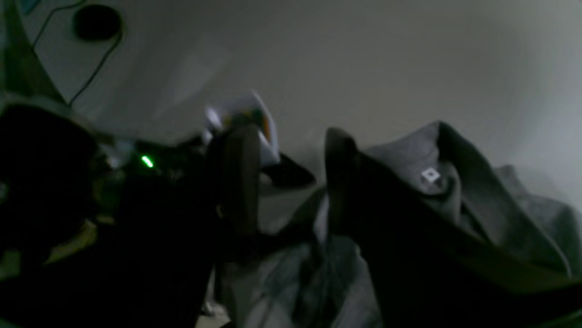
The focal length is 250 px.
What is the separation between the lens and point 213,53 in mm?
353

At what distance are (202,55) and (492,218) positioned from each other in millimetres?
385

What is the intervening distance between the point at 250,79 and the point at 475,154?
0.262m

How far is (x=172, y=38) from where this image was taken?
0.380 m

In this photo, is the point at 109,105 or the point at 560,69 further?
the point at 109,105

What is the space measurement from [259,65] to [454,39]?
23.5 centimetres

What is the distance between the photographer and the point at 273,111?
0.991 feet

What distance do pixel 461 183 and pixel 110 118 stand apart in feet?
1.422

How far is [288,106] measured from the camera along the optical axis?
0.300m

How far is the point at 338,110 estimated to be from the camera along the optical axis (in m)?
0.286

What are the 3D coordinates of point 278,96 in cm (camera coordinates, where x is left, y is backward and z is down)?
(1.7, -30.8, -8.3)

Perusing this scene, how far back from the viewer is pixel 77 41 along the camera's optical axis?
426 mm

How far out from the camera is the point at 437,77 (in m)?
0.274

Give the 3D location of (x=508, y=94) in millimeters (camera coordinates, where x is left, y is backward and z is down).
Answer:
(-222, -253, -72)

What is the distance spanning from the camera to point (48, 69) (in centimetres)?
41.6

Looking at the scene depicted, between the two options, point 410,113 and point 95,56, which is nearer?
point 410,113

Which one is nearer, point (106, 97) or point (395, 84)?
point (395, 84)

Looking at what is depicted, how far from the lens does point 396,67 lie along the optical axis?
0.948 ft

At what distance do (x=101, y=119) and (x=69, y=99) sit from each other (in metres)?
0.084

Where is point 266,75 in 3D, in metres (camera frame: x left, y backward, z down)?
(0.033, -0.322, -0.115)

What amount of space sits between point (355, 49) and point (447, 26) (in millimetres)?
109
